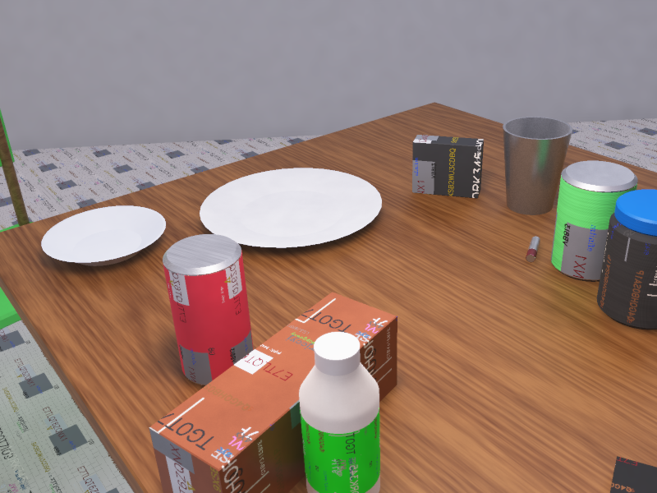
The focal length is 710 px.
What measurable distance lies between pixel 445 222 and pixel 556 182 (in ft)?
0.47

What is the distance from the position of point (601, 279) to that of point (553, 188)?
0.21 metres

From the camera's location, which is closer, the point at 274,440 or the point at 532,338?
the point at 274,440

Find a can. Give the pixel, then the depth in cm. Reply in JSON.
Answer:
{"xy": [208, 305], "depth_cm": 58.5}

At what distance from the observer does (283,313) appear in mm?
726

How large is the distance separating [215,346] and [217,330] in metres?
0.02

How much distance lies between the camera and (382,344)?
22.76 inches

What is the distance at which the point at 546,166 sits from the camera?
2.796ft

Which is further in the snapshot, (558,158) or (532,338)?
(558,158)

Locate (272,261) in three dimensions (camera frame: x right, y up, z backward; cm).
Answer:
(-6.5, -1.7, -82.0)

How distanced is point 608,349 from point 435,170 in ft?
1.20

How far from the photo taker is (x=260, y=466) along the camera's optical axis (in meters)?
0.48

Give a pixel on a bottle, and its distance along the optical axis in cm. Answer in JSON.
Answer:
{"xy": [340, 420], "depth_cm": 46.2}

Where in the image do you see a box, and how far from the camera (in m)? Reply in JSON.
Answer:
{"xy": [264, 406], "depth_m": 0.497}

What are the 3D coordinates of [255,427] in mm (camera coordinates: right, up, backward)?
(-49, -121, -479)

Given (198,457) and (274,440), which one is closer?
(198,457)

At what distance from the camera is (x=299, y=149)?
112.7 cm

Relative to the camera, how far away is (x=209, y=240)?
0.61m

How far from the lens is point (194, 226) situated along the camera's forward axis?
90.7cm

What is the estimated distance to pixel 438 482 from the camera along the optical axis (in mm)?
525
